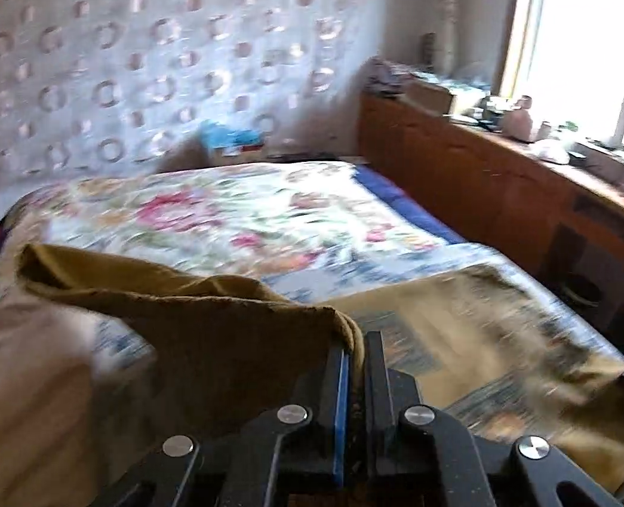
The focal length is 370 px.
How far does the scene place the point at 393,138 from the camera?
80.80 inches

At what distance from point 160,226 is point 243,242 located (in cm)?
27.7

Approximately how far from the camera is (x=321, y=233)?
1086 millimetres

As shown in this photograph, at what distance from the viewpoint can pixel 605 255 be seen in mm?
1182

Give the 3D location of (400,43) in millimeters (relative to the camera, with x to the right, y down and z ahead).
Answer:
(555, -1404, 2121)

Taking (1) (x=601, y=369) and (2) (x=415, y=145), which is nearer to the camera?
(1) (x=601, y=369)

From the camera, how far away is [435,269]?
47.4cm

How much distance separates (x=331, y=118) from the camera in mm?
2210

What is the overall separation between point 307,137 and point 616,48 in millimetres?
1855

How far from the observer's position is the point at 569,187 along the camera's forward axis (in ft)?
3.828

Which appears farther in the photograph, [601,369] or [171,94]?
[171,94]

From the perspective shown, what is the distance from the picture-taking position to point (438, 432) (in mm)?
64

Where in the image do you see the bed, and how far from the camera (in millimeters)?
(259, 210), 1188 millimeters

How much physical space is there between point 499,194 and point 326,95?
120.9cm

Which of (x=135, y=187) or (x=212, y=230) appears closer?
(x=212, y=230)

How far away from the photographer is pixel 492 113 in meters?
1.721

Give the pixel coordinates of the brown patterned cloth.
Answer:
[221, 324]

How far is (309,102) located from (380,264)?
6.133 feet

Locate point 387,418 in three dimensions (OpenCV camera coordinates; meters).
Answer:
(0.016, 0.036, 0.074)
